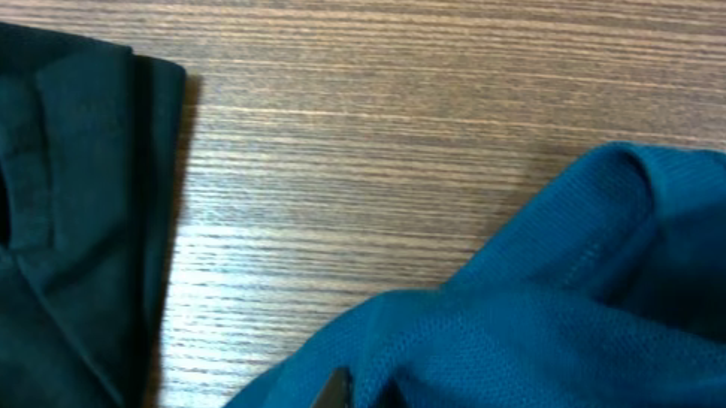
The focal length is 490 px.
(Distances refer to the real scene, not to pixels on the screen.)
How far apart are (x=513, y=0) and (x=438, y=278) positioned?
0.086 meters

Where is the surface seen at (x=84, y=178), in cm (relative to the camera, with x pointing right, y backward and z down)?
(-6.9, -12.0, -0.6)

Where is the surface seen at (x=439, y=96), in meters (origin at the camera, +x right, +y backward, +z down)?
(0.022, -0.141, -0.031)

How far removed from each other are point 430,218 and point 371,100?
0.038 metres

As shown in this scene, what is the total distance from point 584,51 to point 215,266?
123 millimetres

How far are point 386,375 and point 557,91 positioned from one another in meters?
0.099

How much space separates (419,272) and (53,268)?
9.2cm

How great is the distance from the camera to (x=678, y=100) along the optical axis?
13.9 centimetres

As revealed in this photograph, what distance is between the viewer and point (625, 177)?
0.409 feet

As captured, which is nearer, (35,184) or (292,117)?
(35,184)

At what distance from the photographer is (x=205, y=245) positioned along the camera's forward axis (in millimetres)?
137

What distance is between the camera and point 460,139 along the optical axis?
139mm

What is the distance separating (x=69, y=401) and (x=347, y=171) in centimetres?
9.0

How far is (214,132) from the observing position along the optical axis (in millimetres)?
142

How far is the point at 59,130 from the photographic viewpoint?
0.392ft

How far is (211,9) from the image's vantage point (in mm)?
149

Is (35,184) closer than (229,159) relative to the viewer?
Yes

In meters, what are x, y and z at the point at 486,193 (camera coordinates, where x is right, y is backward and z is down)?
(0.035, -0.136, -0.003)

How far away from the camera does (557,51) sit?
142 millimetres

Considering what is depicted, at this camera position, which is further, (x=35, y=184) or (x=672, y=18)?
(x=672, y=18)

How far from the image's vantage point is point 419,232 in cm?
13.5
